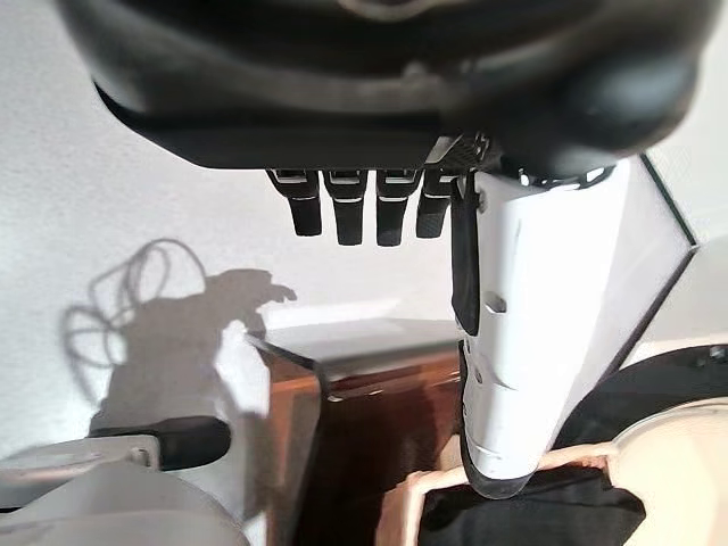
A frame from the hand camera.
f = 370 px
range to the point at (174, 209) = 0.592 meters.
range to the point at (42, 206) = 0.516 meters.
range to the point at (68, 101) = 0.566 meters.
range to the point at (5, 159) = 0.510 meters.
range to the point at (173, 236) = 0.582 meters.
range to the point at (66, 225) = 0.523 meters.
